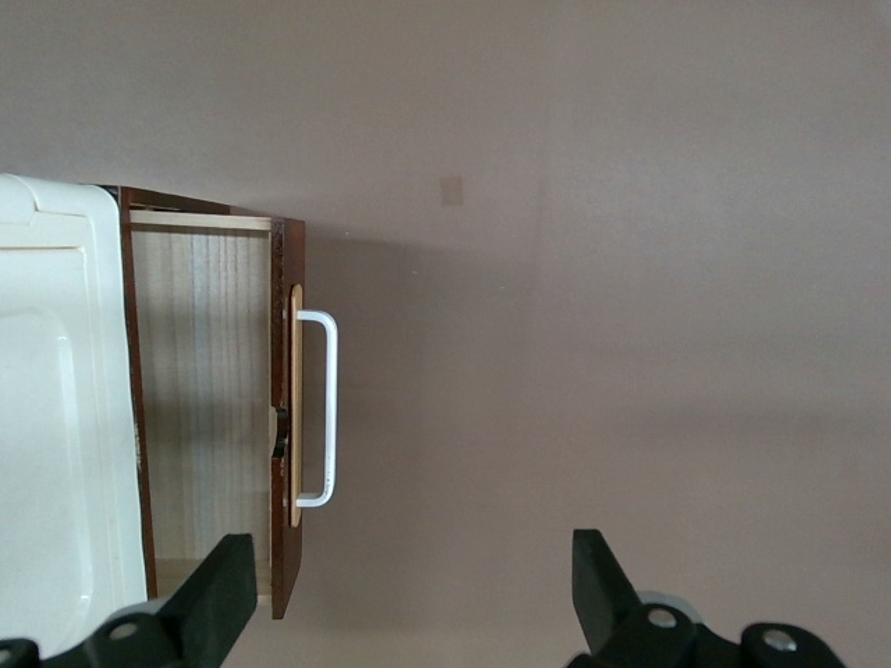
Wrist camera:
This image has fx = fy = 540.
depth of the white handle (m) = 0.43
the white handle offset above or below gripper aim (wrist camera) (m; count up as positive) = 0.03
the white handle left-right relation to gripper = left
